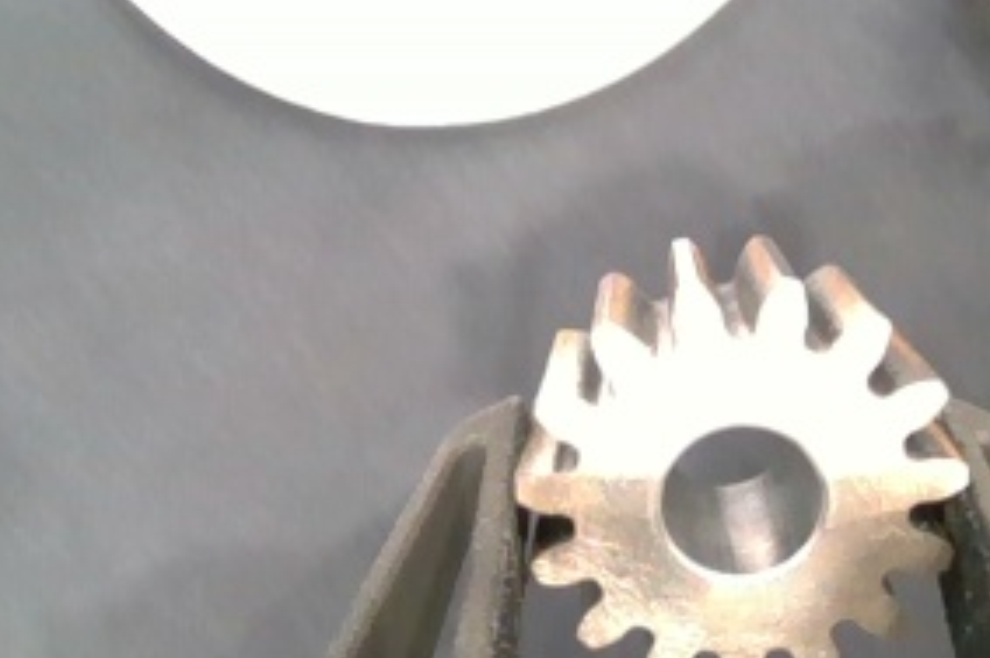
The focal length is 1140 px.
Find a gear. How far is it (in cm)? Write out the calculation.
Position in the image: (753, 491)
Edges: (592, 319), (865, 629)
Span in pixels = √((865 − 592)² + (629 − 319)²) = 413 px
Actual span ≈ 3.9 cm
Distance = focal length × actual span / span in pixels = 1140 × 3.9 / 413 = 10.8 cm
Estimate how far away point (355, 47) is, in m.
0.18
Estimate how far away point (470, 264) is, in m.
0.20
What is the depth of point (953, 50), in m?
0.18
